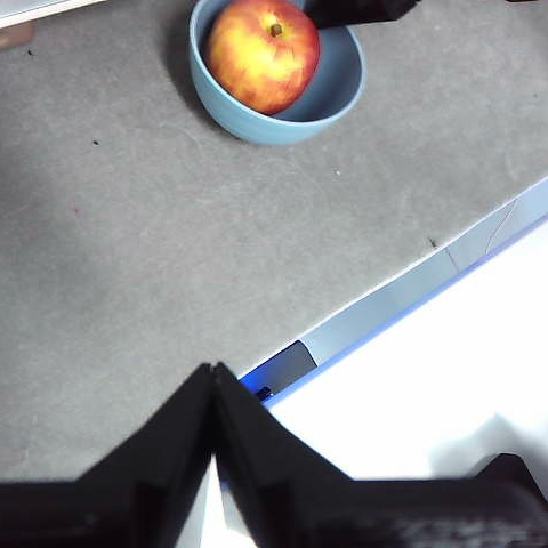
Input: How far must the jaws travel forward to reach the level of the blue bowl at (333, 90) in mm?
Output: 274
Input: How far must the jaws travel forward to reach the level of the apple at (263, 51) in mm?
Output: 239
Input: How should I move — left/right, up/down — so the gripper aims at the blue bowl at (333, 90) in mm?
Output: right 83; up 64
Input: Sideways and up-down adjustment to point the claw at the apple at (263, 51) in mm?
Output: right 30; up 87
